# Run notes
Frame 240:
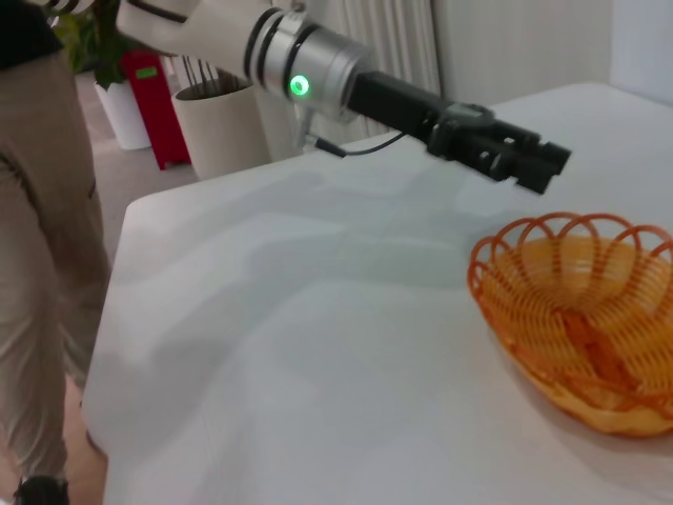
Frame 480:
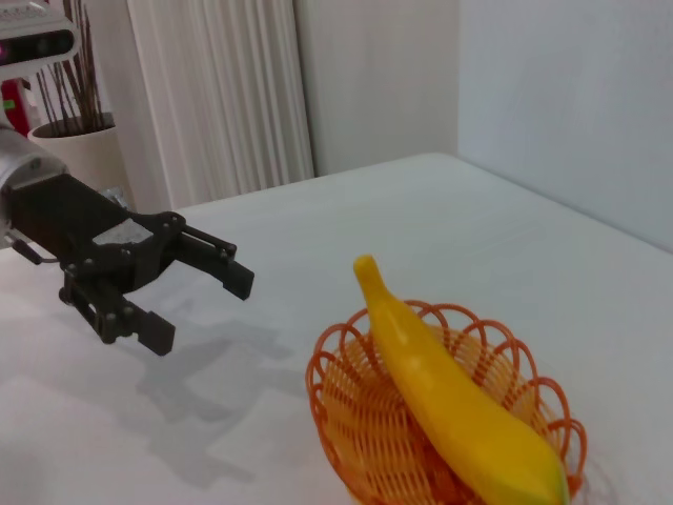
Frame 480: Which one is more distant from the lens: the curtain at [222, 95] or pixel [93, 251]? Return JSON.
{"value": "curtain at [222, 95]"}

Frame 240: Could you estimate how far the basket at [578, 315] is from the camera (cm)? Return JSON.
{"value_cm": 39.7}

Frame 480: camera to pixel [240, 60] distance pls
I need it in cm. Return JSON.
{"value_cm": 134.3}

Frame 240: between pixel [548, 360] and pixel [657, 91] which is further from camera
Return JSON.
{"value": "pixel [657, 91]"}

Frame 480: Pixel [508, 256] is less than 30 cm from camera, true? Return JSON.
{"value": false}

